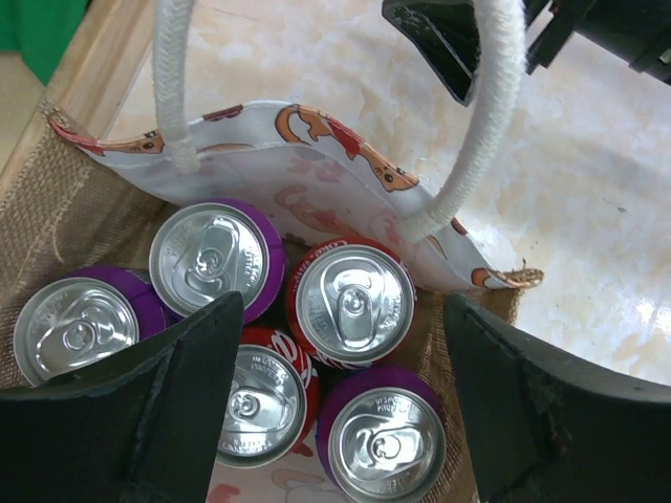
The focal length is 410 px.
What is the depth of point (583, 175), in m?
0.32
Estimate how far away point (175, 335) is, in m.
0.10
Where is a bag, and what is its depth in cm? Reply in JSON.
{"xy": [283, 157], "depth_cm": 19.8}
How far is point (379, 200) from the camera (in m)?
0.19
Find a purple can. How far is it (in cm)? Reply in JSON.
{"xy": [217, 246], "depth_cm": 18.8}
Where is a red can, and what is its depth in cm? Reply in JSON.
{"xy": [350, 293], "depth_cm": 18.8}
